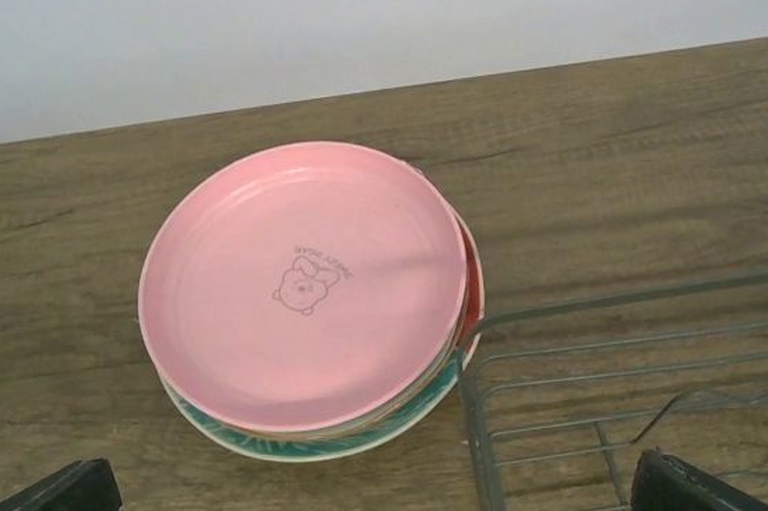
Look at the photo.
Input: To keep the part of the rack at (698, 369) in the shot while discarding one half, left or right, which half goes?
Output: left
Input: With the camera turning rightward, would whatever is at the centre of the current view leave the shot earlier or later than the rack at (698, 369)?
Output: earlier
